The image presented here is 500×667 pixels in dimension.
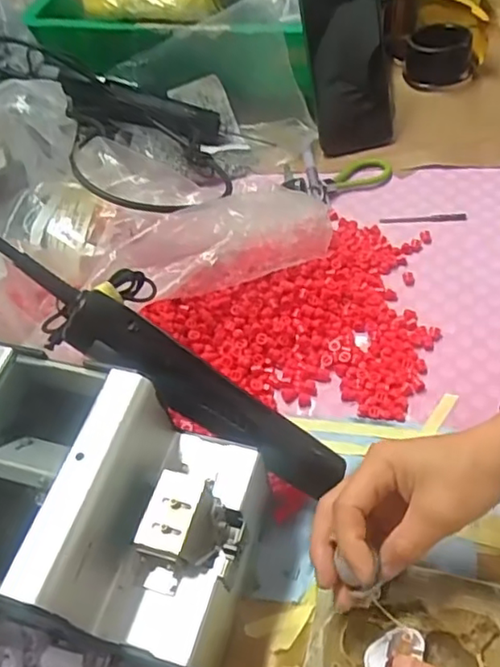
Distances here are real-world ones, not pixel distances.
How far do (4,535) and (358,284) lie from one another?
337mm

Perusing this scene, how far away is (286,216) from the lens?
1.772ft

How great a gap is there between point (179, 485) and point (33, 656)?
126 millimetres

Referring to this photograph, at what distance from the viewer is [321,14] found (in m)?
1.12

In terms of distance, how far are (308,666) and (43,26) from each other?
0.74 meters

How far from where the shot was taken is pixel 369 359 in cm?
48.9

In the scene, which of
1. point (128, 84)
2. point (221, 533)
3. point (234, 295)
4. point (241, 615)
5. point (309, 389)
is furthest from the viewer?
point (128, 84)

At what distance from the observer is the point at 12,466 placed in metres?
0.33

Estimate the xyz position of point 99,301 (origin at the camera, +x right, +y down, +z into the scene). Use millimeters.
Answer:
(-91, -19, 378)

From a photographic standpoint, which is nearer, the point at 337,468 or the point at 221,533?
the point at 221,533

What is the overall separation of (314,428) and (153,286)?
0.522 feet

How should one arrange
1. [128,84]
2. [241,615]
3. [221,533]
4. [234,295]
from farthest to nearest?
1. [128,84]
2. [234,295]
3. [241,615]
4. [221,533]

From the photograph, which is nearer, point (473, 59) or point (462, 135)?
point (462, 135)

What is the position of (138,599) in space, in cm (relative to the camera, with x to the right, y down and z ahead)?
(-5.9, 14.2, 32.9)

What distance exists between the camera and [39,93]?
21.46 inches

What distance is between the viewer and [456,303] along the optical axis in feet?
1.72

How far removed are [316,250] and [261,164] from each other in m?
0.20

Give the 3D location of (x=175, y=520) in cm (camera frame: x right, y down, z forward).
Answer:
(-3.9, 10.0, 32.8)

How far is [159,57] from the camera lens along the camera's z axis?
72.6cm

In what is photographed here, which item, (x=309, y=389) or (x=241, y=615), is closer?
(x=241, y=615)

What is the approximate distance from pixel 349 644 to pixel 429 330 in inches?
9.84

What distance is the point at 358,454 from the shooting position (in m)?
0.45

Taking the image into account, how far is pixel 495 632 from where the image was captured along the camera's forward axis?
1.121 feet
